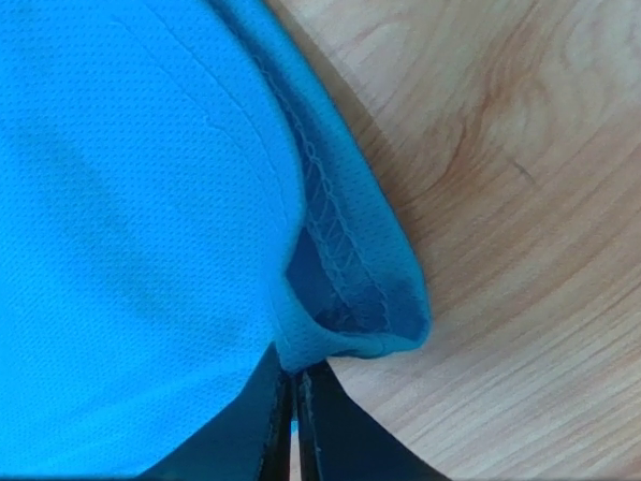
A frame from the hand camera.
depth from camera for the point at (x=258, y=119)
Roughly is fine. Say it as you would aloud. thirteen centimetres
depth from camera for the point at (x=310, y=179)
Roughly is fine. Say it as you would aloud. thirteen centimetres
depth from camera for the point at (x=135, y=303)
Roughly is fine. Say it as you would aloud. sixteen centimetres
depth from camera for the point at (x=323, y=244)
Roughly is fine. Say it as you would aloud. thirteen centimetres
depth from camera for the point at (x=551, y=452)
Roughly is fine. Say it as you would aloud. fifteen centimetres
